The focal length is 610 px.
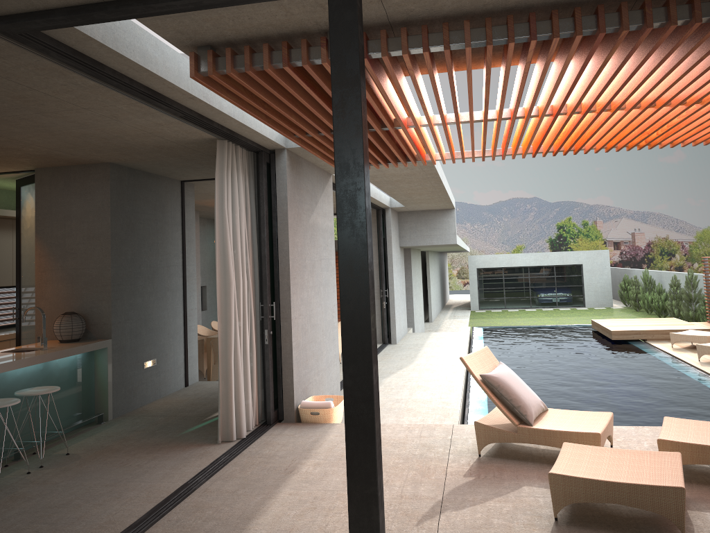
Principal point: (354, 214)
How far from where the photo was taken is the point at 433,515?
4024 millimetres

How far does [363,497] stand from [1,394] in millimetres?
4620

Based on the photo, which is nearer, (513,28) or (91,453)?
(513,28)

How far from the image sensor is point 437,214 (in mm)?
16029

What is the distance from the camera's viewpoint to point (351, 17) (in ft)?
8.29

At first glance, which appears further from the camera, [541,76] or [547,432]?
[547,432]

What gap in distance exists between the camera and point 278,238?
6.72 meters

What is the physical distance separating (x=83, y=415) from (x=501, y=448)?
4476 millimetres

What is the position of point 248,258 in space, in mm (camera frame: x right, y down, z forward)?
(-1128, 461, 6496)

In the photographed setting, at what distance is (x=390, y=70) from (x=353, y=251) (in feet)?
4.85

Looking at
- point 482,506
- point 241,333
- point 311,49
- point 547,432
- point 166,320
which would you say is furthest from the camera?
point 166,320

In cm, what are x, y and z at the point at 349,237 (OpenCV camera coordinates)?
(-2, 9, 247)

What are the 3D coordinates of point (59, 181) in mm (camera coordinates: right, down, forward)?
(-3527, -400, 7308)

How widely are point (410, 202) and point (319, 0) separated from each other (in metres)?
11.0

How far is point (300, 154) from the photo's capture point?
23.6 ft

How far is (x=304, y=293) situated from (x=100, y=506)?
3.26m

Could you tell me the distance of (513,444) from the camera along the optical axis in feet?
18.0

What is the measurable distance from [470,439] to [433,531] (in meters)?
1.98

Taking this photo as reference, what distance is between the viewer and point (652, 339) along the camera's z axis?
13377 millimetres

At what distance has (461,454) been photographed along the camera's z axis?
5270 millimetres

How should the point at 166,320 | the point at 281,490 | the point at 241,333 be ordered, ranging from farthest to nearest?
1. the point at 166,320
2. the point at 241,333
3. the point at 281,490

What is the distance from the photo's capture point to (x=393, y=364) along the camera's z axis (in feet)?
38.5
